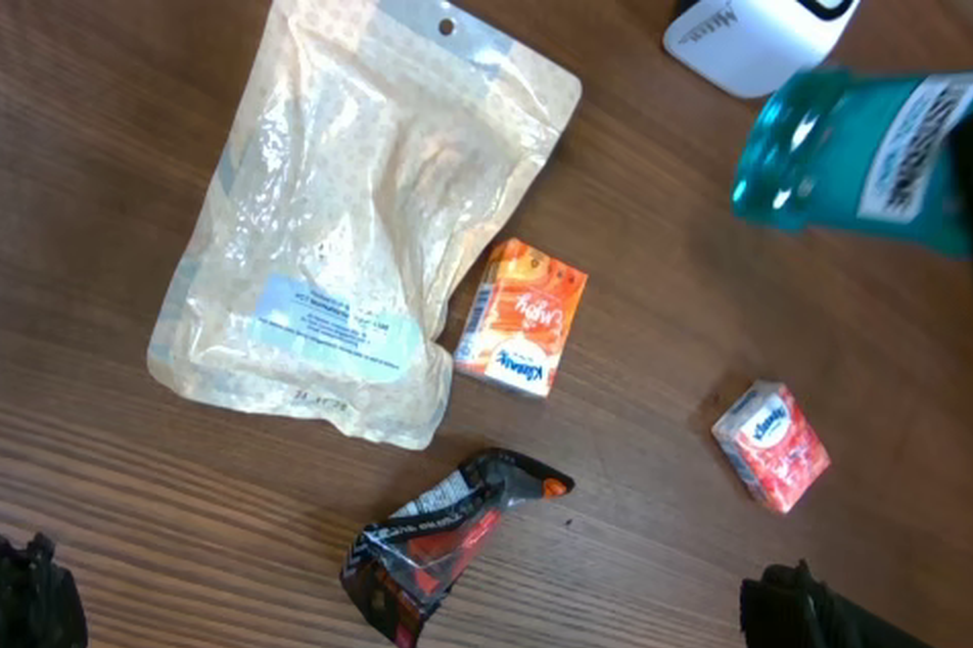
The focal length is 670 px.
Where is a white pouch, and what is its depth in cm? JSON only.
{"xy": [403, 113], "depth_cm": 32.0}
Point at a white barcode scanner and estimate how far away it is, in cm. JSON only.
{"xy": [749, 41], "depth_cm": 38.7}
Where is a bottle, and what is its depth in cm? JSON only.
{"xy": [843, 166], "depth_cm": 28.6}
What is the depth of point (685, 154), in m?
0.425
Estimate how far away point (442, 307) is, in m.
0.345
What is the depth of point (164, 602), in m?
0.319
